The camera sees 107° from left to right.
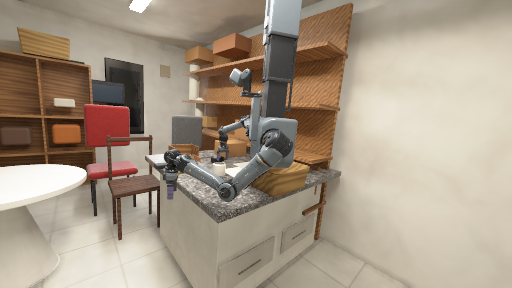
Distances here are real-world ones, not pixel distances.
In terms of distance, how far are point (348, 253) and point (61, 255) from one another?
2.686 m

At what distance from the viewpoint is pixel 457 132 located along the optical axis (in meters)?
1.382

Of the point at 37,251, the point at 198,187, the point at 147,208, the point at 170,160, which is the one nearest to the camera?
the point at 170,160

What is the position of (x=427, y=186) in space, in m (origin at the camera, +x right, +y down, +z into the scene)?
(1.365, 0.338, 1.517)

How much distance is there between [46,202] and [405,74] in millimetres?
4267

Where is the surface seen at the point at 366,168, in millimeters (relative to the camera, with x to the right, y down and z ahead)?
(1063, 236, 1832)

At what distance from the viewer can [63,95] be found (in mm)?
2903

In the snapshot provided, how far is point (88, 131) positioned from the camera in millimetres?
2381

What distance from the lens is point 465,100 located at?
1.346 meters

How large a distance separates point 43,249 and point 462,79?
3353mm

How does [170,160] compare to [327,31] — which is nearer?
[170,160]

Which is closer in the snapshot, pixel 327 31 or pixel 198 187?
pixel 198 187

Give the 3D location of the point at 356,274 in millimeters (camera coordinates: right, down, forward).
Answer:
(908, 1179, 1722)

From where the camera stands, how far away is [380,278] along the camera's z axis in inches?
66.92

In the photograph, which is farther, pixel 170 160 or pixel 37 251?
pixel 37 251

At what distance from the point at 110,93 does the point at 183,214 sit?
10.019 feet

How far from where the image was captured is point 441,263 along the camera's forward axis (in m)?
1.480

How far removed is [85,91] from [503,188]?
485.5cm

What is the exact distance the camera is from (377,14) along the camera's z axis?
1703mm

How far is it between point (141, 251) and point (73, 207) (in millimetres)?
1397

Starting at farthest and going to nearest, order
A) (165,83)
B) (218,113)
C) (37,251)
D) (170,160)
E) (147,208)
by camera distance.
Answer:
1. (165,83)
2. (218,113)
3. (147,208)
4. (37,251)
5. (170,160)

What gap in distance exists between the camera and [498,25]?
122.6 centimetres

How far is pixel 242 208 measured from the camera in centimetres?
104.7
